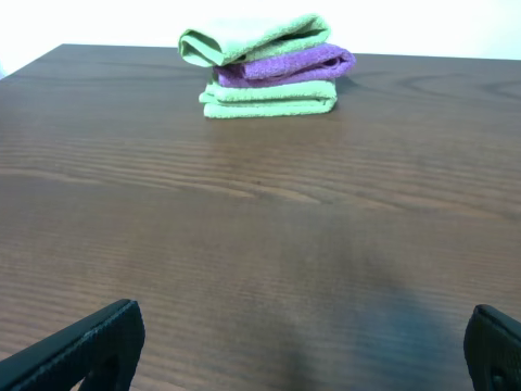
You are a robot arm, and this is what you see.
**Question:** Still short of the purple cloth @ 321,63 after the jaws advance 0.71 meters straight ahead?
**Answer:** no

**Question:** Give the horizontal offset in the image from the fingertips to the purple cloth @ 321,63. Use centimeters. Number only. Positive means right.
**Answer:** 2.4

